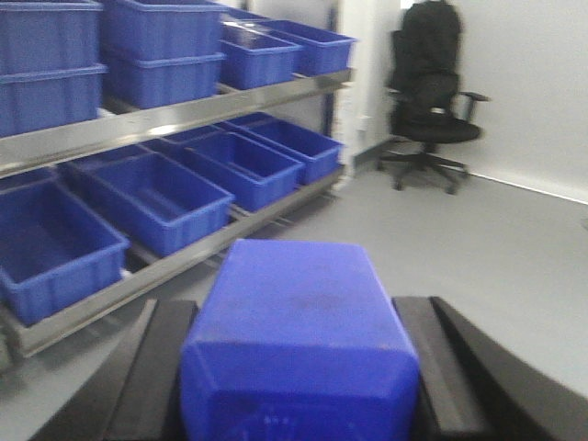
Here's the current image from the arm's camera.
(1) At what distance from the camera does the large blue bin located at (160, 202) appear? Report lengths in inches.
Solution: 74.0 in
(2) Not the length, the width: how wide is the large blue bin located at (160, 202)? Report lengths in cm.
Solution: 50.1 cm
